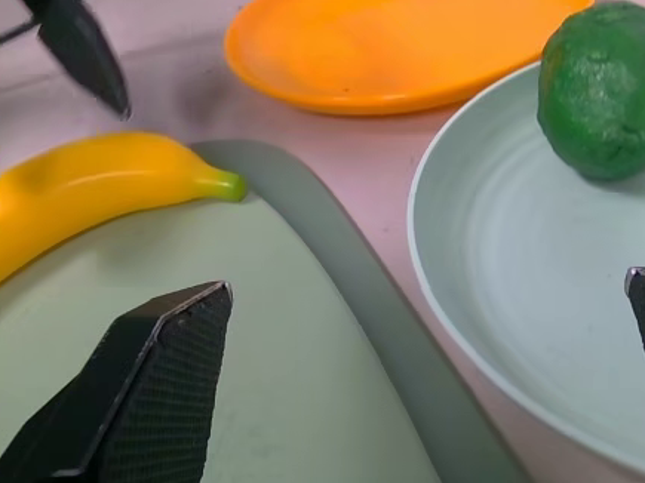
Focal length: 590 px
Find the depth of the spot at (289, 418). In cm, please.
~17.4 cm

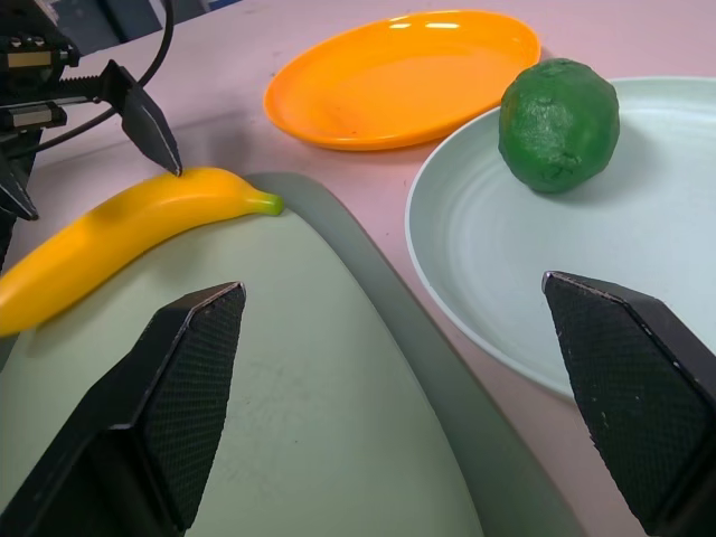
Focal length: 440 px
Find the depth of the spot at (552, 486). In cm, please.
~13.4 cm

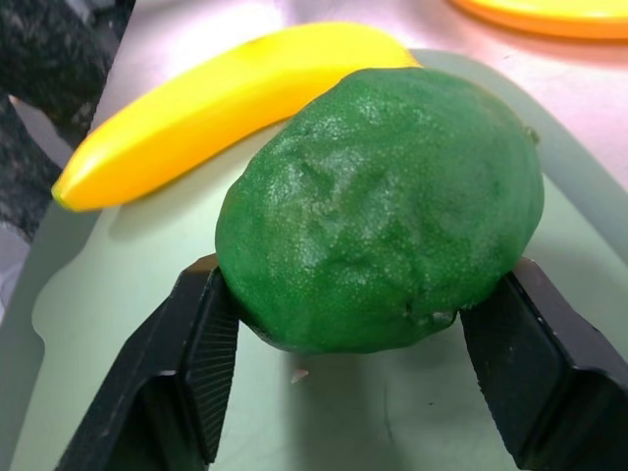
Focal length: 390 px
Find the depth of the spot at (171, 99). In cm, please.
~15.7 cm

